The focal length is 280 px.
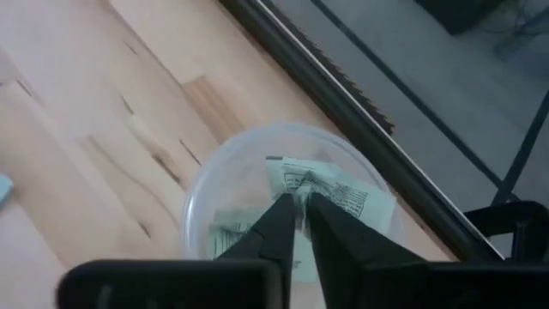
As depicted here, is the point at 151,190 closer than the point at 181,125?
Yes

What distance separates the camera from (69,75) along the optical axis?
0.215 meters

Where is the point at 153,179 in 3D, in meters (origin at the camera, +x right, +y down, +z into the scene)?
(-0.090, 0.017, 0.202)

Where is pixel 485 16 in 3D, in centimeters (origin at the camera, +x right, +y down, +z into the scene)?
(171.3, -114.7, 227.3)

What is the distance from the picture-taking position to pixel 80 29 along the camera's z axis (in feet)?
0.770

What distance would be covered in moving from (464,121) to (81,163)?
197.1cm

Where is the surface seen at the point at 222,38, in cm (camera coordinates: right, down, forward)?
(-5.5, -11.9, 28.0)

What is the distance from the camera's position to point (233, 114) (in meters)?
0.246

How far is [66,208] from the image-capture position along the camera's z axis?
17.8cm

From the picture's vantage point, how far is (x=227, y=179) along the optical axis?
13.8 centimetres

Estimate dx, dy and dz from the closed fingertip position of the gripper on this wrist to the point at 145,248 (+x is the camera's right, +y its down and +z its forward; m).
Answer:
(-0.097, 0.042, 0.073)

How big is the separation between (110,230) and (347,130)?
21.4cm

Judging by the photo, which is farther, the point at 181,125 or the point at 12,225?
the point at 181,125

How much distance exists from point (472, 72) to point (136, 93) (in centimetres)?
233.8

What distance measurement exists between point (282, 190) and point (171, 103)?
16.2 centimetres

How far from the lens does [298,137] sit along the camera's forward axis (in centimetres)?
15.4

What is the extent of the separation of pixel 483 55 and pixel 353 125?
2.483 metres

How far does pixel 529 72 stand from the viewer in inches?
86.88

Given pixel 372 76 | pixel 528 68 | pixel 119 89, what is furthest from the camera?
pixel 528 68

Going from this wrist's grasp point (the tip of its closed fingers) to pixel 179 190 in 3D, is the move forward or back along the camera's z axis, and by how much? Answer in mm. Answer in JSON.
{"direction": "forward", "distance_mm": 96}

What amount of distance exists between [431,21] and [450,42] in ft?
0.706

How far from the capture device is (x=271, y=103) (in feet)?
0.868

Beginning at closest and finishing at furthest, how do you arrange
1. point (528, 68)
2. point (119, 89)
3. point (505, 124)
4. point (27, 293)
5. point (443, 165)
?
point (27, 293) < point (119, 89) < point (443, 165) < point (505, 124) < point (528, 68)

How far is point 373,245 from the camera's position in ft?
0.215

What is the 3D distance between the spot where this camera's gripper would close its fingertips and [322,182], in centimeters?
1.2

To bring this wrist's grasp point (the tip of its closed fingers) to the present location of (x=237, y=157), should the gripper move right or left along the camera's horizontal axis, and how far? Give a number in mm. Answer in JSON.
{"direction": "left", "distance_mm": 30}

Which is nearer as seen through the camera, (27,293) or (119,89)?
(27,293)
